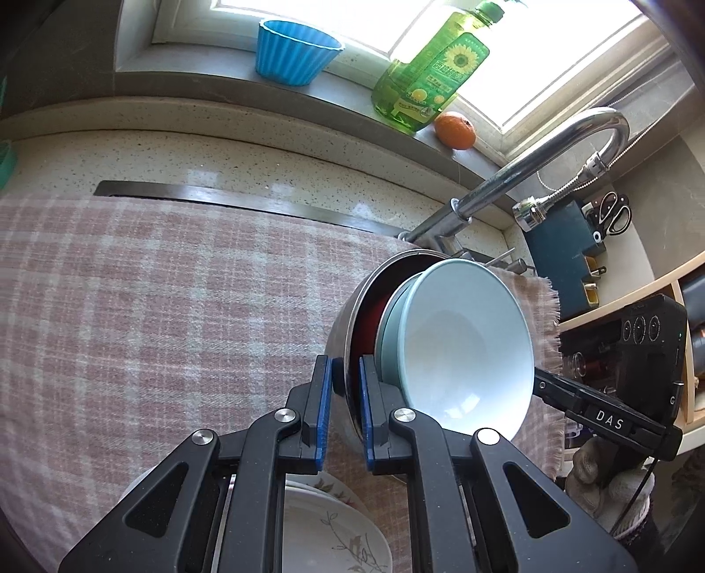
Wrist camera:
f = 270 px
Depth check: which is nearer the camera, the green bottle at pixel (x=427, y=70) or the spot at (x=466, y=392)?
The spot at (x=466, y=392).
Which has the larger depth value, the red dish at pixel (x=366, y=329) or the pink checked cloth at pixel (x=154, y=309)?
The pink checked cloth.
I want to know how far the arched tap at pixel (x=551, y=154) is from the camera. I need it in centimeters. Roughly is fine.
18 cm.
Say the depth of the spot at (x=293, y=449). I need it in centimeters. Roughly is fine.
7 cm.
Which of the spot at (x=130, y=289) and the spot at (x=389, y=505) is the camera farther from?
The spot at (x=389, y=505).
